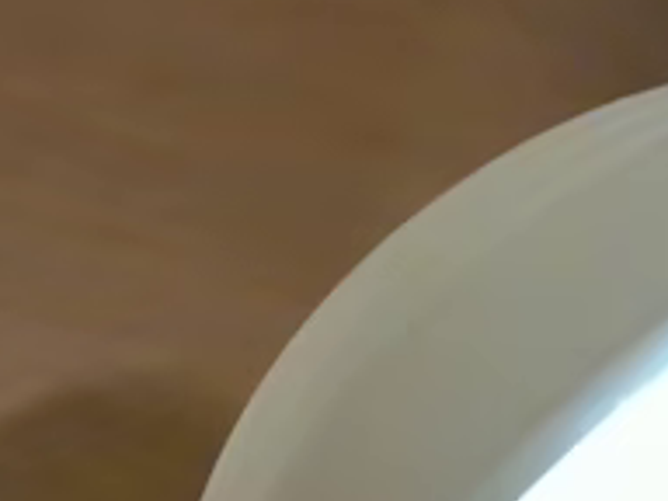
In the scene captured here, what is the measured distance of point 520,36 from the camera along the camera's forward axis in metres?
0.29

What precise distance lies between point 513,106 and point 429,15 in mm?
31

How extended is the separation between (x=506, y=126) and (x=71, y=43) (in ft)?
0.35

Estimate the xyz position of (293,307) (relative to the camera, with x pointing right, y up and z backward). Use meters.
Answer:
(-0.011, -0.014, -0.277)

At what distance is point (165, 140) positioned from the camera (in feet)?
0.88

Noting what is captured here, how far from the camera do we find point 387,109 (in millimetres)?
279

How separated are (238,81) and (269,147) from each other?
0.69 inches

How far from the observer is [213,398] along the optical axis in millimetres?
275

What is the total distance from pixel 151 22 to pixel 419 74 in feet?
0.22

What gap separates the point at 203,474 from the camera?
0.902 feet

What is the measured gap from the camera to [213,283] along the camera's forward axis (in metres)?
0.27

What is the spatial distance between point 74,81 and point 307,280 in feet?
0.24

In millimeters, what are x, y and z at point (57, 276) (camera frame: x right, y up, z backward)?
(-66, -6, -263)

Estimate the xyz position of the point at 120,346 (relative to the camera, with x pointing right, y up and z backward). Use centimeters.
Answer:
(-5.2, -2.3, -26.8)

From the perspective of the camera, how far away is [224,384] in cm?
27.5

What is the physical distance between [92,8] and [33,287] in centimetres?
6.7

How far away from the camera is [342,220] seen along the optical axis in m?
0.28

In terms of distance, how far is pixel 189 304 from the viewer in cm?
27.2
